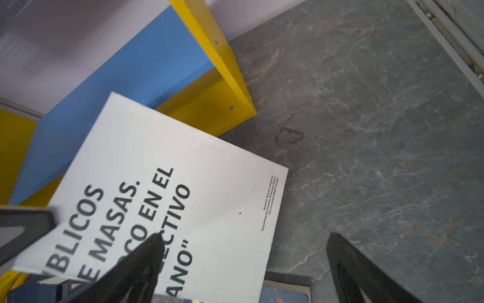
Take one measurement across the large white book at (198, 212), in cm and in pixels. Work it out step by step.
True size ≈ 21.5 cm
Edge pixels: (61, 180), (274, 230)
Size in pixels = √((274 - 61)² + (230 - 180)²) = 219 px
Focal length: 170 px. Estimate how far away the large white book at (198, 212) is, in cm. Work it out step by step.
Depth = focal length × true size / size in pixels = 170 × 21.5 / 219 = 16.7 cm
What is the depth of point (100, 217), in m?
0.15
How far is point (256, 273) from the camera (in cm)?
19.0
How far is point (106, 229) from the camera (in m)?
0.15
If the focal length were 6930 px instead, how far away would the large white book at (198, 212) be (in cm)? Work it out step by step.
Depth = focal length × true size / size in pixels = 6930 × 21.5 / 219 = 680.3 cm
